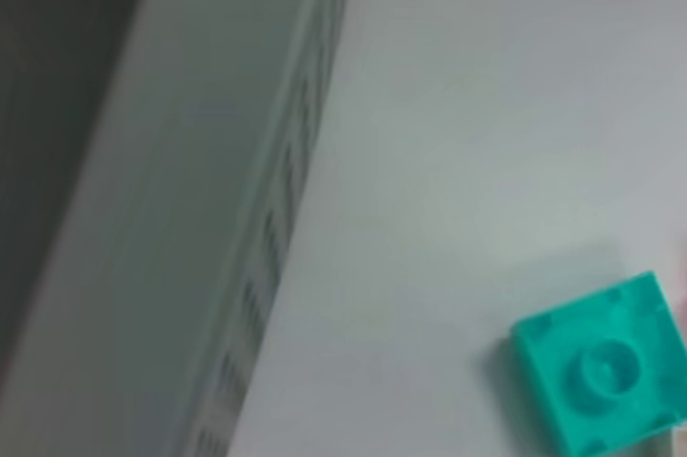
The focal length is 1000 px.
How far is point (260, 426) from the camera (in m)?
0.21
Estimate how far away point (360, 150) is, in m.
0.22
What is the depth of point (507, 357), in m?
0.21
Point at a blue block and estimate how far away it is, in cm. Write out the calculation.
Position in the image: (613, 375)
Opposite edges: (535, 399), (681, 338)
Apparent size = √((681 − 535)² + (399 − 338)²) = 158 px
Physical size ≈ 3.2 cm
Depth = focal length × physical size / apparent size = 1000 × 3.2 / 158 = 20.3 cm
